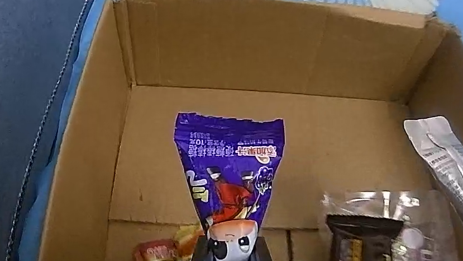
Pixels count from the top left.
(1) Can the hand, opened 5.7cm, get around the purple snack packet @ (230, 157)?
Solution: Yep
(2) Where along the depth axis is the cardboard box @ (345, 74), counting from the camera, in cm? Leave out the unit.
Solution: 35.6
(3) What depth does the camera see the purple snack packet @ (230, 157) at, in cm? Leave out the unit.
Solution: 13.9
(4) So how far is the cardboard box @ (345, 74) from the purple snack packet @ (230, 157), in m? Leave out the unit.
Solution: 0.248
